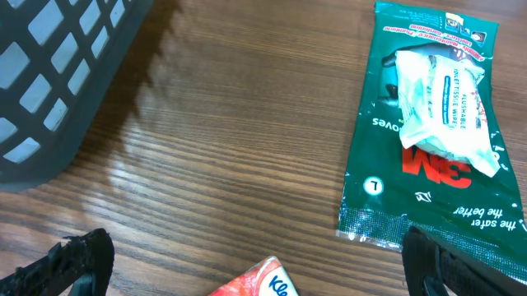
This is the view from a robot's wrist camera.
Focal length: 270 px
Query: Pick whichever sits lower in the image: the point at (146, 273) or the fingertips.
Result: the point at (146, 273)
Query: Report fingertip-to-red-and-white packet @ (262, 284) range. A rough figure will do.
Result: roughly 94 mm
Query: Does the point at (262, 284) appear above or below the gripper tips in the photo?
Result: below
